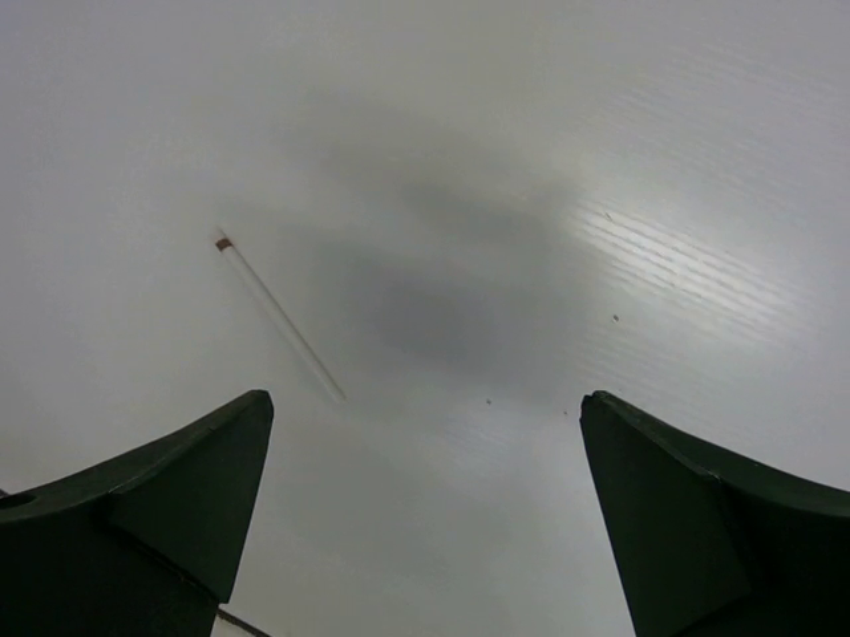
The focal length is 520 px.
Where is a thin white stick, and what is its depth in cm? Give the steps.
Location: (226, 246)
Opposite edges: (219, 236), (340, 401)
Span in pixels = √((340 - 219)² + (401 - 236)²) = 205 px
Physical span ≈ 12.1 cm
Distance from the camera = focal length · physical span / span in pixels = 520 · 12.1 / 205 = 30.7 cm
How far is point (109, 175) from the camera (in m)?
0.32
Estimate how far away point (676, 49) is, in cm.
24.5
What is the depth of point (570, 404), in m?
0.29
